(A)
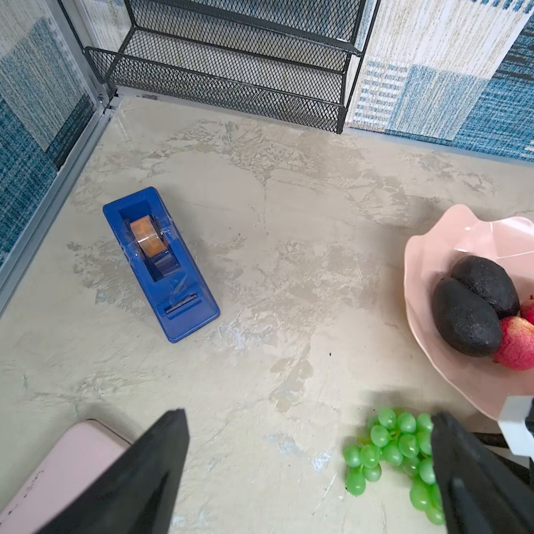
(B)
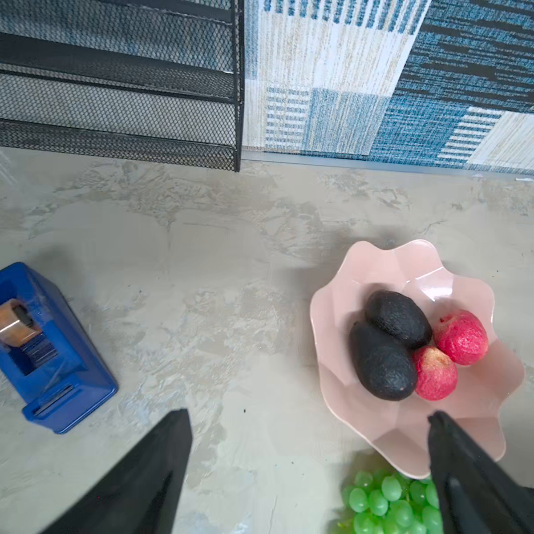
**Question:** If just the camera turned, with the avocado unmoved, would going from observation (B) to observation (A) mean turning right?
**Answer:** No.

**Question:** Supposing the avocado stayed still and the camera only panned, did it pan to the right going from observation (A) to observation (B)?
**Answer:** Yes.

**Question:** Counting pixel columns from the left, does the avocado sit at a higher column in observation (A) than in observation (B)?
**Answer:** Yes.

